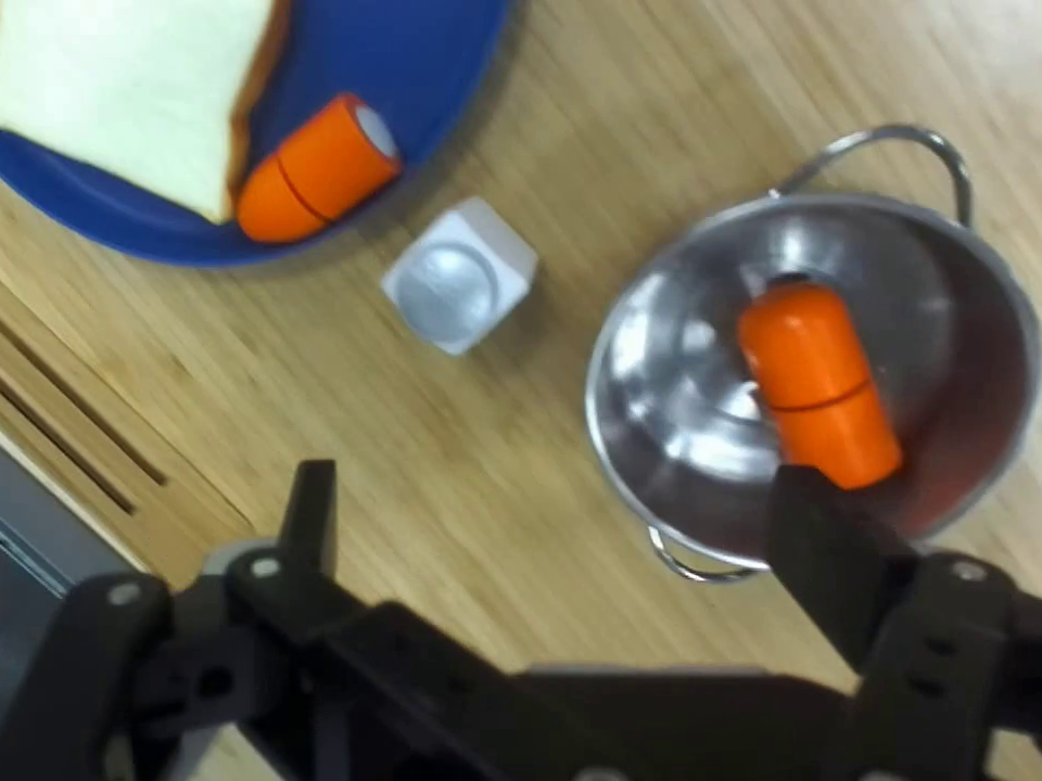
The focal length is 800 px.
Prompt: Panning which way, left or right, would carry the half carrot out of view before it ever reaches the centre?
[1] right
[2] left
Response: 2

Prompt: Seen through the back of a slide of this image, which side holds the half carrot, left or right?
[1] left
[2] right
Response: 1

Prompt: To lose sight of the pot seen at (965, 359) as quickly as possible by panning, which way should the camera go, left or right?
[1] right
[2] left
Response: 2

